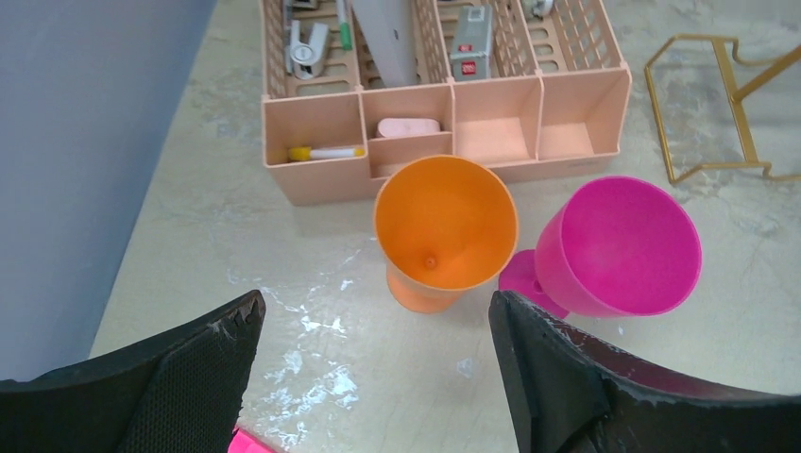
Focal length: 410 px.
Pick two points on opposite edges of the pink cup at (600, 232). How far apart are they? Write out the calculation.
Actual span ~ 8.3 cm
Opposite edges: (600, 178), (600, 316)
Span in pixels = 316 - 178 = 138 px
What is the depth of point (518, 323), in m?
0.131
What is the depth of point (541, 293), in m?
0.379
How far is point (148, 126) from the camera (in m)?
0.427
